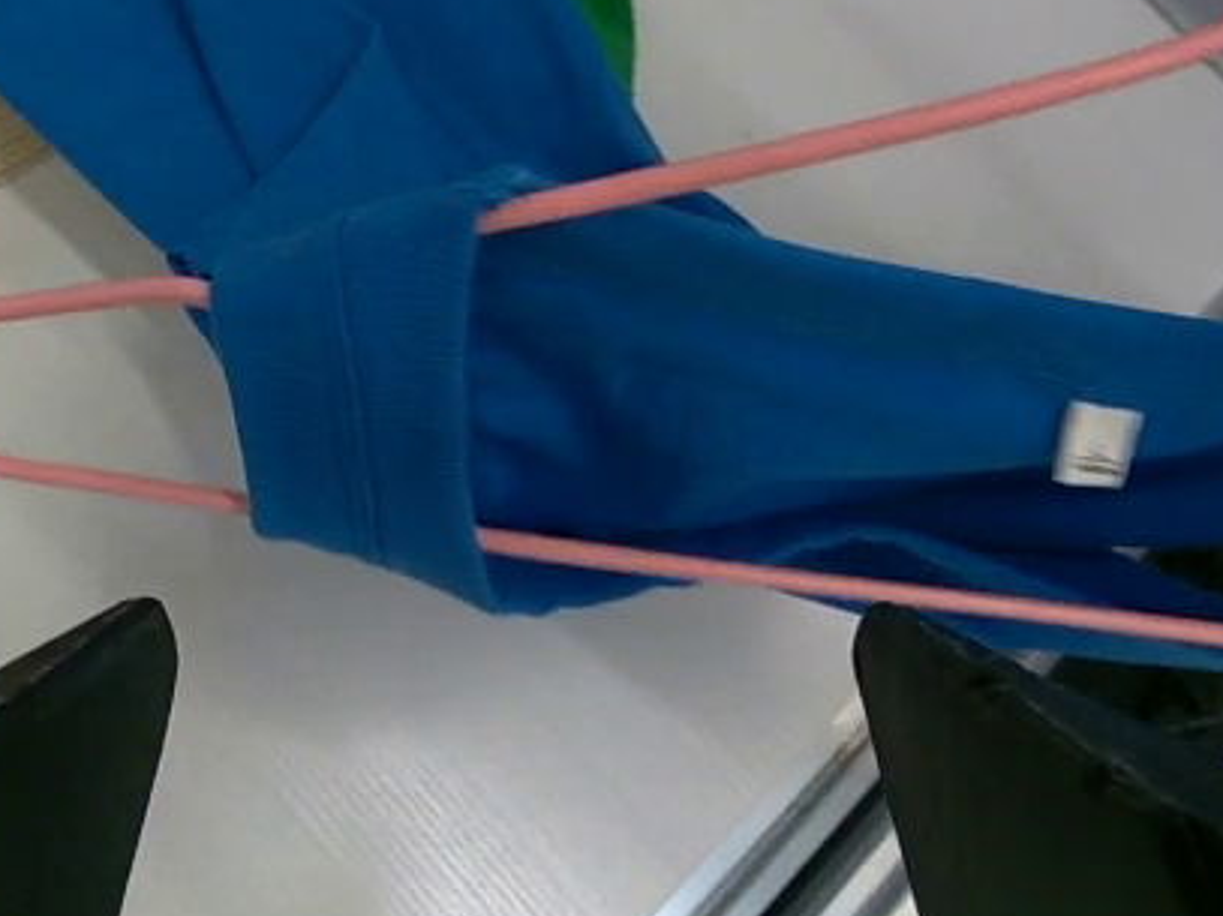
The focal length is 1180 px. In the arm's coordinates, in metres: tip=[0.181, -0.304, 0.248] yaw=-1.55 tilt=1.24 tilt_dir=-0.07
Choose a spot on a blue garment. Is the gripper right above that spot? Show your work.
Blue garment: pixel (298, 58)
Where the gripper would land: (337, 813)
Gap right in the picture ≈ -0.034 m
Gap up in the picture ≈ 0.223 m
Picture right, in the arm's axes = (cos(yaw), sin(yaw)) = (cos(-1.55), sin(-1.55)) = (0.021, -1.000)
Picture up, in the arm's axes = (-sin(yaw), cos(yaw)) = (1.000, 0.021)
Move = gap right · picture right + gap up · picture up = -0.034 · (0.021, -1.000) + 0.223 · (1.000, 0.021) = (0.222, 0.039) m
Target = tip + move = (0.181, -0.304) + (0.222, 0.039) = (0.403, -0.265) m
Length of the move = √(0.222² + 0.039²) = 0.225 m
Lined up (within 0.02 m)? 0.225 ≥ 0.02, so no
